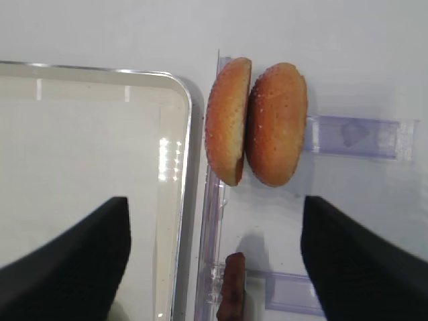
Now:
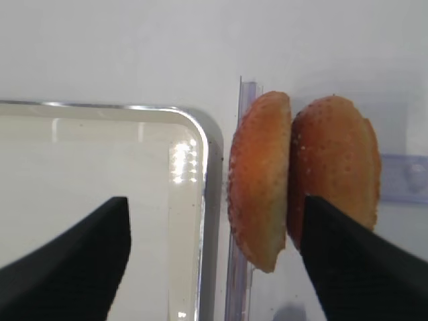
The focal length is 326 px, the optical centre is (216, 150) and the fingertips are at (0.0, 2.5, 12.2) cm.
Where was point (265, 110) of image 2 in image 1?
[233, 67]
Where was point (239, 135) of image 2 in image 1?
[214, 85]
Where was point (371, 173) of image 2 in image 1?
[302, 109]
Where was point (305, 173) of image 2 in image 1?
[259, 112]
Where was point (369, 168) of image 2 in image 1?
[301, 105]
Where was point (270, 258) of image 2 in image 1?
[232, 165]
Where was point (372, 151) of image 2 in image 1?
[303, 95]
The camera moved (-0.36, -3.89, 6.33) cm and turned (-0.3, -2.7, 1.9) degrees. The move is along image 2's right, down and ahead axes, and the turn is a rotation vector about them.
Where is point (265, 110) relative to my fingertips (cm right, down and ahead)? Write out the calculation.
In image 1: (233, 67)
Lens distortion: small
With the camera's turn undone = (233, 67) rotated by (0.3, 2.7, -1.9) degrees = (246, 64)
Disparity in y = 64 - 110 = -46 px
Pixels from centre = 64 - 150 = -86 px
Depth = (focal length * move down - pixels from centre * move ahead) / disparity = (326 * (-3.89) - (-86) * 6.33) / (-46) = (-1268.14 - (-544.38)) / (-46) = -723.76 / (-46) = 15.7 cm
Right of the camera = (x - centre x) * depth / focal length = (265 - 216) * 15.7 / 326 = 2.4 cm
Down from the camera = (y - centre y) * depth / focal length = (110 - 150) * 15.7 / 326 = -1.9 cm
Offset = (right, down, depth) - fingertips = (2.4, -1.9, 15.7) - (0.0, 2.5, 12.2) = (2.4, -4.4, 3.5) cm
Between the fingers? no
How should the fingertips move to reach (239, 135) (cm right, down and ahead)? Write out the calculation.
In image 1: (214, 85)
Lens distortion: small
With the camera's turn undone = (214, 85) rotated by (0.3, 2.7, -1.9) degrees = (227, 83)
Disparity in y = 83 - 135 = -52 px
Pixels from centre = 83 - 150 = -67 px
Depth = (focal length * move down - pixels from centre * move ahead) / disparity = (326 * (-3.89) - (-67) * 6.33) / (-52) = (-1268.14 - (-424.11)) / (-52) = -844.03 / (-52) = 16.2 cm
Right of the camera = (x - centre x) * depth / focal length = (239 - 216) * 16.2 / 326 = 1.1 cm
Down from the camera = (y - centre y) * depth / focal length = (135 - 150) * 16.2 / 326 = -0.7 cm
Offset = (right, down, depth) - fingertips = (1.1, -0.7, 16.2) - (0.0, 2.5, 12.2) = (1.1, -3.2, 4.0) cm
Between the fingers? no
